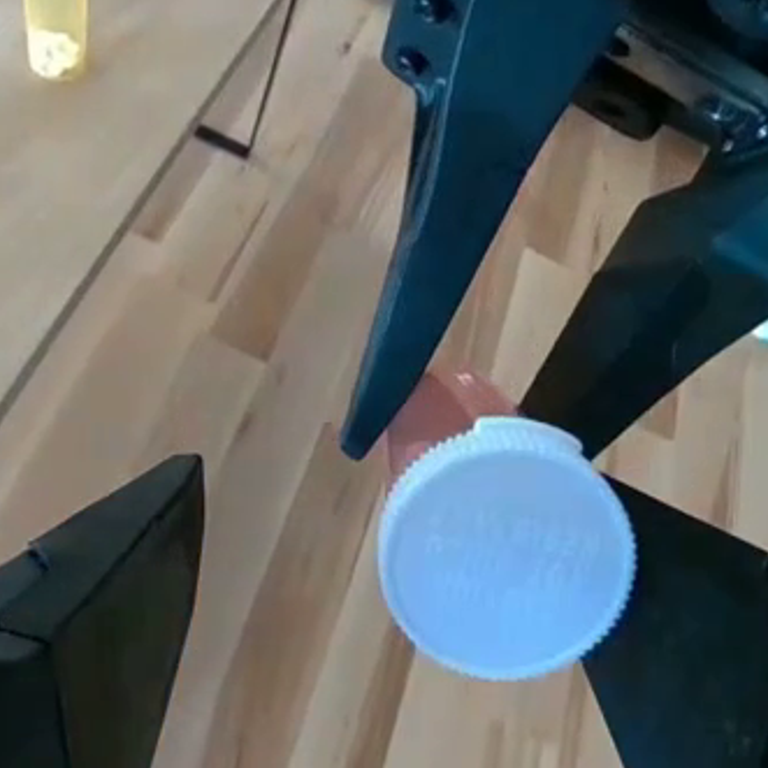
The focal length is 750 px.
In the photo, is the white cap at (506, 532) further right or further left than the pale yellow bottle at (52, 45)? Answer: right
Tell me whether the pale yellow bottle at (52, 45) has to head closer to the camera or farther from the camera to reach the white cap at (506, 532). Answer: closer
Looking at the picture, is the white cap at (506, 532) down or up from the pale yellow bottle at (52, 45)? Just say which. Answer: down
